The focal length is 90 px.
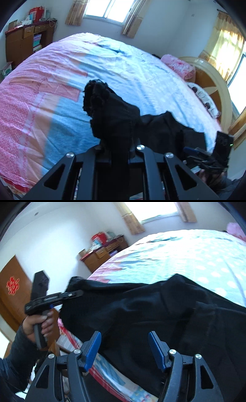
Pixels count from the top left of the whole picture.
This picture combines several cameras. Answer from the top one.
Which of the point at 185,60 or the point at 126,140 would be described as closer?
the point at 126,140

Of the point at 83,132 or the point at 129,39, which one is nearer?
the point at 83,132

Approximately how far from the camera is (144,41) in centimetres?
184.8

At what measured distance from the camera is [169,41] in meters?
1.820

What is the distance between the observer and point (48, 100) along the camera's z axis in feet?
0.600

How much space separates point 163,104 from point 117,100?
0.358 m

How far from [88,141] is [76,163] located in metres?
0.123

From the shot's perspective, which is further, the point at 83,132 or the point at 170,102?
the point at 170,102

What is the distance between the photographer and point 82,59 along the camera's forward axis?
0.353 m

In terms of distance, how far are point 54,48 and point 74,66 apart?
201mm

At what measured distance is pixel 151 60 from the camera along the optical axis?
0.953m

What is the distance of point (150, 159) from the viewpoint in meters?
0.062

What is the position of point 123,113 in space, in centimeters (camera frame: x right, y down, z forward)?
(0.3, 0.9, 9.6)

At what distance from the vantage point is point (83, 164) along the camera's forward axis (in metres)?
0.055

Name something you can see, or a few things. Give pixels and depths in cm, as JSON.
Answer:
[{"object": "black pants", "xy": [116, 117], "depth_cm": 9.1}]

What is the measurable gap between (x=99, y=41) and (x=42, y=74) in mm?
751

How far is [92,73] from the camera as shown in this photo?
334 mm

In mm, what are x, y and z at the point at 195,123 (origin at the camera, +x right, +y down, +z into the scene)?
(431, 104, 408)
